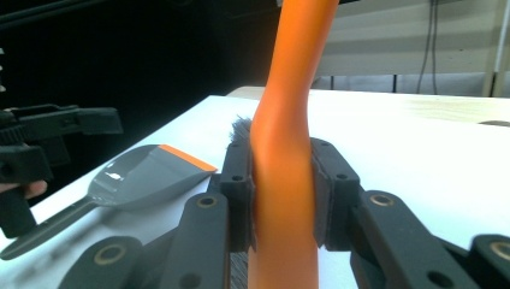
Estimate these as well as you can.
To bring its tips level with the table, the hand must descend 0.141 m.
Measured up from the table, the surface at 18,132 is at 0.161 m.
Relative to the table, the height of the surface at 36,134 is 0.154 m.
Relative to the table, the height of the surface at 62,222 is 0.033 m.
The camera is 0.208 m above the table.
